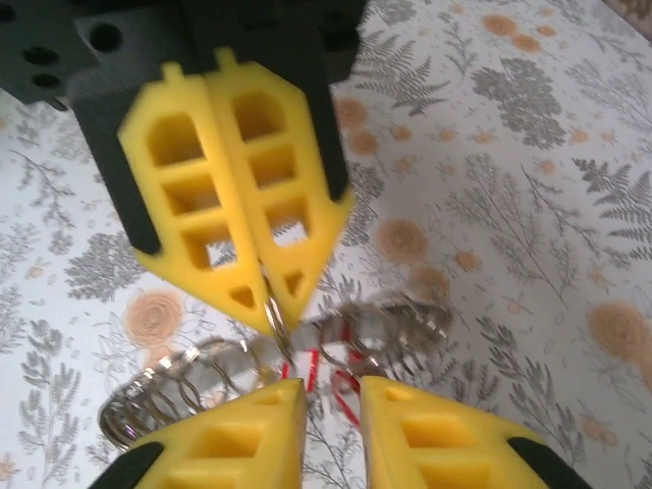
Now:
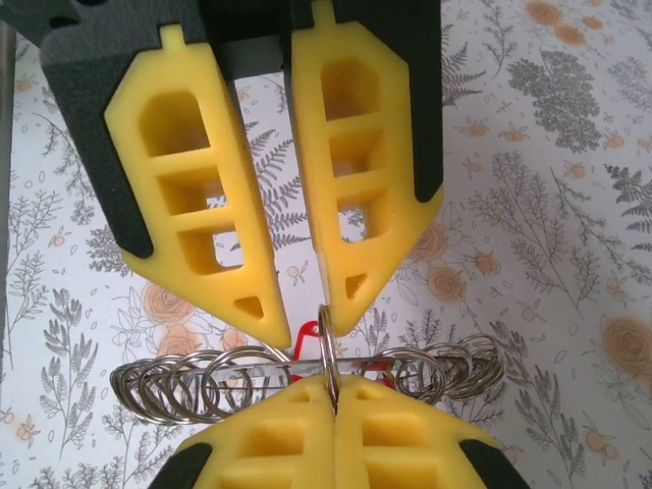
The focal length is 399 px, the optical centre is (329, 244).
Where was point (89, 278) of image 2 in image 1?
[68, 307]
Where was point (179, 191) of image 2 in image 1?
moved
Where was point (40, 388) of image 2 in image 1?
[18, 424]
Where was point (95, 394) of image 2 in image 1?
[77, 425]
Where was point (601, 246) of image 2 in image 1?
[577, 235]
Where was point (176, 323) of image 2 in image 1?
[160, 344]
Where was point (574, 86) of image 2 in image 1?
[535, 88]
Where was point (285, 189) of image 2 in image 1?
hidden
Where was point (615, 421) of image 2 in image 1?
[611, 406]
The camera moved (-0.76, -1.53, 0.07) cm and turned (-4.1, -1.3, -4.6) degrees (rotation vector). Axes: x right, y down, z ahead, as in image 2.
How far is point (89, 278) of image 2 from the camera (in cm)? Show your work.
Same point in image 1: (68, 307)
Lens distortion: small
Without the rotation = (68, 307) rotated by (4.1, 1.3, 4.6) degrees = (79, 257)
Shift in y = 257 − 278 = -21 px
Pixels from centre = 257 − 244 = 13 px
Depth = (focal length × move down − pixels from centre × move ahead) / shift = (399 × (-1.53) − 13 × 0.07) / (-21) = (-610.47 − 0.91) / (-21) = -611.38 / (-21) = 29.1 cm
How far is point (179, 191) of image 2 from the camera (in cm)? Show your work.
Same point in image 1: it moved, so can't triangulate
Depth by eye ≈ 8.0 cm
